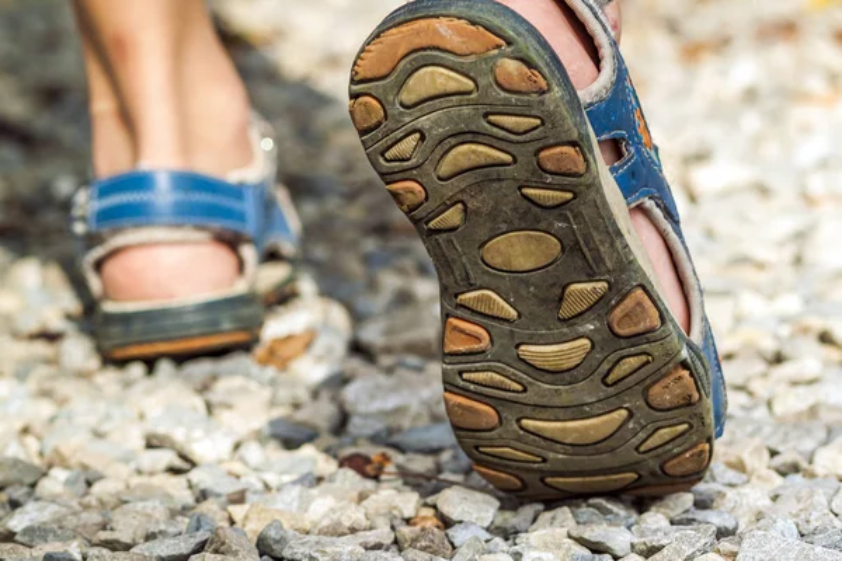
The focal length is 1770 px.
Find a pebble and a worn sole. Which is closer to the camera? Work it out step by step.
Pebble: pixel (468, 507), depth ≈ 59.9 cm
Worn sole: pixel (180, 328), depth ≈ 73.8 cm
Comparison: 59.9 < 73.8
Closer: pebble
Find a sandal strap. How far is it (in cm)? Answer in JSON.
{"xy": [183, 206], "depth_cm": 74.8}
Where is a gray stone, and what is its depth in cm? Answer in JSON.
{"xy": [424, 439], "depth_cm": 66.0}
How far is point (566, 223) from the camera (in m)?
0.550
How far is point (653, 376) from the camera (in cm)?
56.6
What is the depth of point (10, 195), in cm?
98.3
